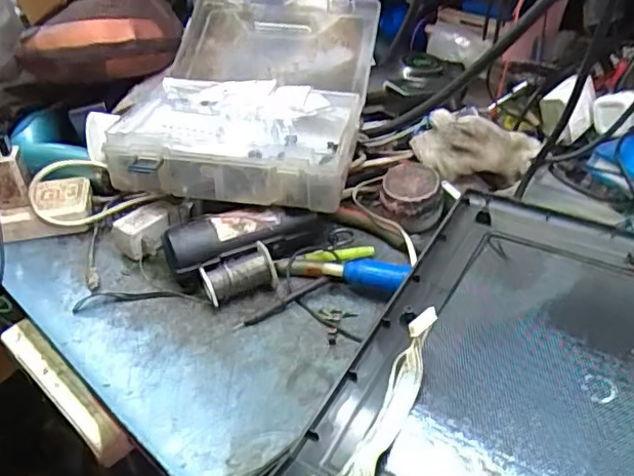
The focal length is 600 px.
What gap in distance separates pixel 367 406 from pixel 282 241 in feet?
0.77

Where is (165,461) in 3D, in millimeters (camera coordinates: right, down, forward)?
(-109, 161, 428)

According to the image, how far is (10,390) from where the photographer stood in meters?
0.69

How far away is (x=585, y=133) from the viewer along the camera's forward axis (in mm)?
704

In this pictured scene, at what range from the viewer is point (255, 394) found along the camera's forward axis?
0.47 meters

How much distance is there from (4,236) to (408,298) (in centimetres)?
43.6

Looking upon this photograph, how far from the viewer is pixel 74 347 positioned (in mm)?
518

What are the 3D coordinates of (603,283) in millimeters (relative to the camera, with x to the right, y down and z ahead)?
(215, 34, 457)

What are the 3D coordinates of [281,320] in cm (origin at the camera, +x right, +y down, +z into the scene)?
(-3.2, 7.4, 53.8)

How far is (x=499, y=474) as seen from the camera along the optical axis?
36.2 centimetres

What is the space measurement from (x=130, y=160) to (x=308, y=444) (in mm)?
326

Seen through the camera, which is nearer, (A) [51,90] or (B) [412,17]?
(A) [51,90]

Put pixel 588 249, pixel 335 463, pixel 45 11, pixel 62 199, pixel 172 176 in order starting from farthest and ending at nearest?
pixel 45 11 → pixel 62 199 → pixel 172 176 → pixel 588 249 → pixel 335 463

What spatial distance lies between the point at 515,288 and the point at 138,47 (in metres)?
0.48

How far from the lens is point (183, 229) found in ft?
1.87

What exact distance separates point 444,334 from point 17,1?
80.1 centimetres

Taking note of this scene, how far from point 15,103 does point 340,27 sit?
16.22 inches

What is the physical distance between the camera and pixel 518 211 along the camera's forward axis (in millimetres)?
520

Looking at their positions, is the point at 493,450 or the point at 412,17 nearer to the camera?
the point at 493,450

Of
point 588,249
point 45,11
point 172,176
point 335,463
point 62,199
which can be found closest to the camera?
point 335,463

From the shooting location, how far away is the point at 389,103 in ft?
2.54

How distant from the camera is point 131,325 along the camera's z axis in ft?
1.76
